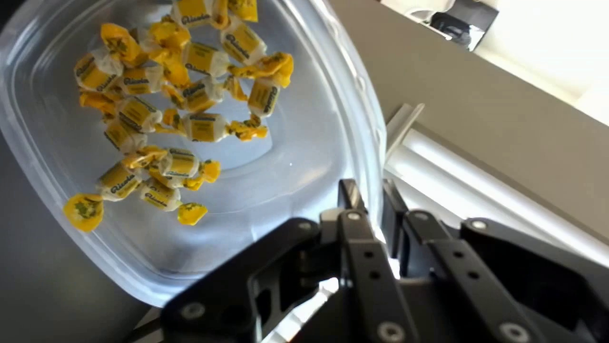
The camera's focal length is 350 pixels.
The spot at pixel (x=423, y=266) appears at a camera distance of 110 mm.
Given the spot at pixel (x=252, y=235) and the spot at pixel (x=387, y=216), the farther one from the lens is the spot at pixel (x=252, y=235).
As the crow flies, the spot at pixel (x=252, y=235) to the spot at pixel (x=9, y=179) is 169 mm.
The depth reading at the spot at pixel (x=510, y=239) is 112 mm.
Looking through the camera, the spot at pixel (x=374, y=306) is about 76 mm away.
